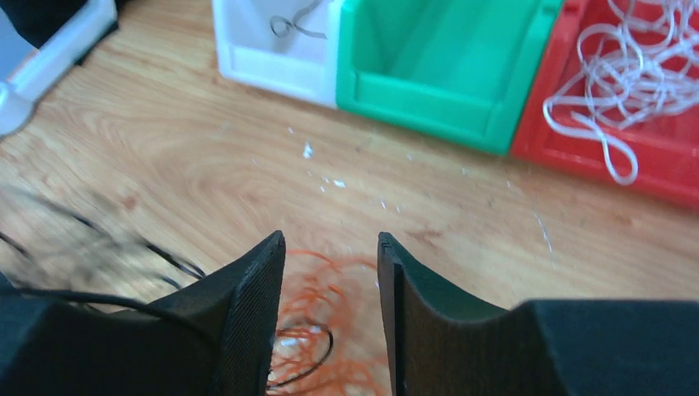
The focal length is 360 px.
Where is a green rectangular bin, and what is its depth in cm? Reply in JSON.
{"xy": [438, 57], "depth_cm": 28.2}
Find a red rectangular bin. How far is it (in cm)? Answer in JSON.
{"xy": [661, 139], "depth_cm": 17.0}
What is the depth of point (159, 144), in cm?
33.7
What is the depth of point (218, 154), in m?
0.311
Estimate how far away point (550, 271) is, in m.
0.202
